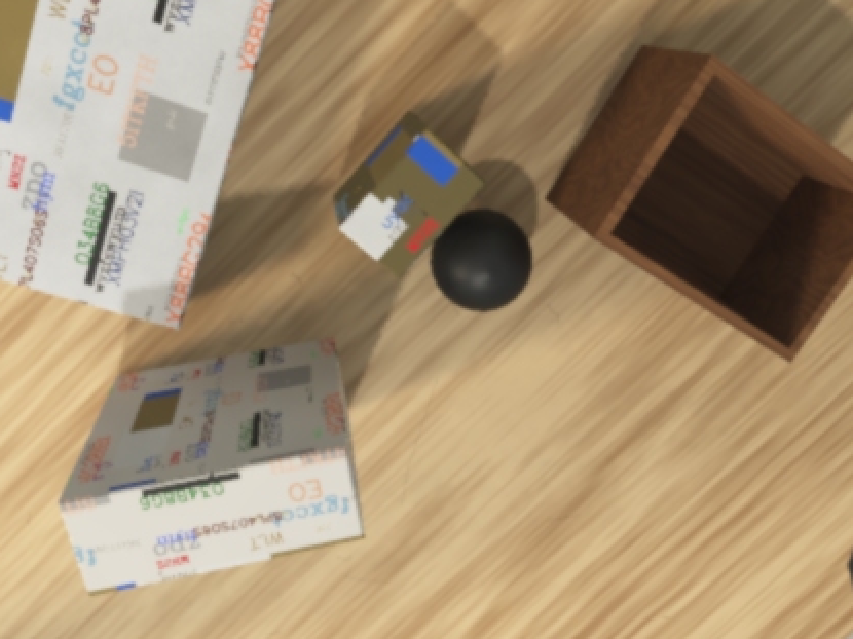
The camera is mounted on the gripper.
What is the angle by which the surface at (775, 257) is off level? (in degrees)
90°
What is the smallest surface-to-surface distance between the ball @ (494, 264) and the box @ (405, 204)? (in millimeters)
10 mm
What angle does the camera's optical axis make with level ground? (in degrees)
71°
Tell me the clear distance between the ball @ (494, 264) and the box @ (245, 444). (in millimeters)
51 mm
